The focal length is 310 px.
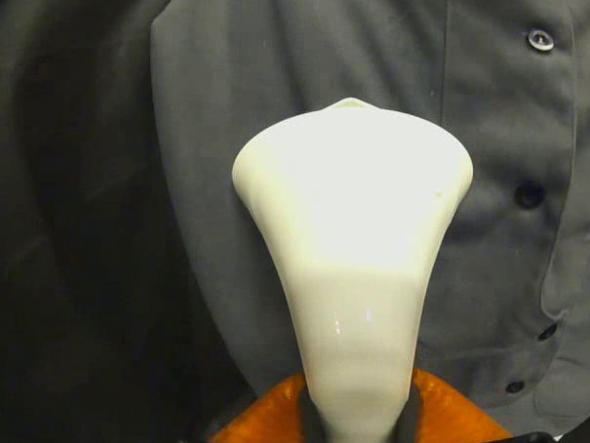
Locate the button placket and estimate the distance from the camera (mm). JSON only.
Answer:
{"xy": [529, 120], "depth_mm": 125}

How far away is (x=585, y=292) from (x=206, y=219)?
0.902ft

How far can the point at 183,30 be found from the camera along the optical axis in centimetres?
16.8

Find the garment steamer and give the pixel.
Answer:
(351,247)

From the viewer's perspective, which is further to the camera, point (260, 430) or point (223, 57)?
point (223, 57)

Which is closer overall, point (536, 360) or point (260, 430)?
point (260, 430)

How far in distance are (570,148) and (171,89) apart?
0.251m

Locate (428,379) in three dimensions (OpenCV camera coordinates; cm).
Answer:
(5.3, 7.7, 10.8)

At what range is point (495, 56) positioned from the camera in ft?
0.385

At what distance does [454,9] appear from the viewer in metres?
0.113

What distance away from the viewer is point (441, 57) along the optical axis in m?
0.129

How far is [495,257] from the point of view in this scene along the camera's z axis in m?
0.158

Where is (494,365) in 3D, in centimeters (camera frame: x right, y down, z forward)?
(14.4, 12.6, 17.6)

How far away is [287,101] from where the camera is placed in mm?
167

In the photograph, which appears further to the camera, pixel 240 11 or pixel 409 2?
pixel 240 11

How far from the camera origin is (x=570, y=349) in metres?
0.162

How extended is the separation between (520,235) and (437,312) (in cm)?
7.7

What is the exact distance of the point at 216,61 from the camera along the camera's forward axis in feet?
0.558

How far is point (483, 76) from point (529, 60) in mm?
32
